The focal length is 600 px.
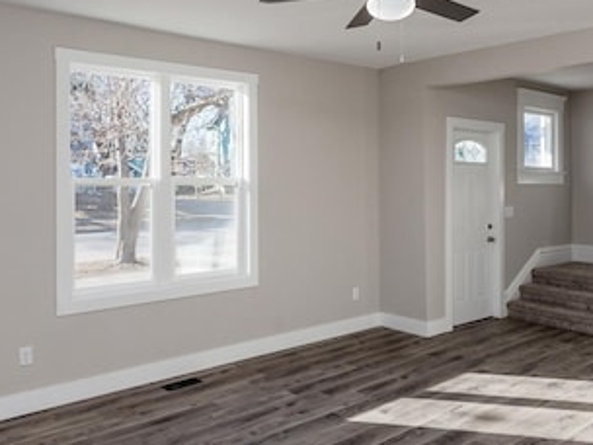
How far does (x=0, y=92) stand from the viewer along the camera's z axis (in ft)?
13.3

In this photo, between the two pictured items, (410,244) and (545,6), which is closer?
(545,6)

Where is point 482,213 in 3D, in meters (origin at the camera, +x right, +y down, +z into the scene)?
(2.03, -0.10, 6.41)

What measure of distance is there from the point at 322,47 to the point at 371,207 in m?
1.82

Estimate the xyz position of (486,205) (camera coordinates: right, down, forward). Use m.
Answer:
(2.08, -0.19, 6.46)

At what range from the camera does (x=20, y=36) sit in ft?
13.4

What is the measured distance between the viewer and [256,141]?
5265 mm

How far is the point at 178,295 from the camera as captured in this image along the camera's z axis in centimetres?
490

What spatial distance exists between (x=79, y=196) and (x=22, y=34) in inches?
45.3

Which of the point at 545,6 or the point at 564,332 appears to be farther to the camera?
the point at 564,332

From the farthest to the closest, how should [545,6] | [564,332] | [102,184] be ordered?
[564,332]
[102,184]
[545,6]

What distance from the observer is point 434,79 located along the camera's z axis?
5570mm

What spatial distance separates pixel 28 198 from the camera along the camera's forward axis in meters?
4.18

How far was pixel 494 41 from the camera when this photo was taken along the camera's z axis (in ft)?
15.8

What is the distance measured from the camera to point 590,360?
4.99 metres

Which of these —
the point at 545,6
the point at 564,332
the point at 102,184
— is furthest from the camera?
the point at 564,332

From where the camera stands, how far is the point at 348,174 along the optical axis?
5971 mm

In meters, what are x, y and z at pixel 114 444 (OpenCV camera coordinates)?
(-1.06, 1.29, 3.69)

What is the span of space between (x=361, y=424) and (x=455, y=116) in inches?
135

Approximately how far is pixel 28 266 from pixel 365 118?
341 centimetres

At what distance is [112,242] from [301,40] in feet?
7.12

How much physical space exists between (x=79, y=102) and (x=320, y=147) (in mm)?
2219

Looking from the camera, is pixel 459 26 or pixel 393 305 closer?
pixel 459 26
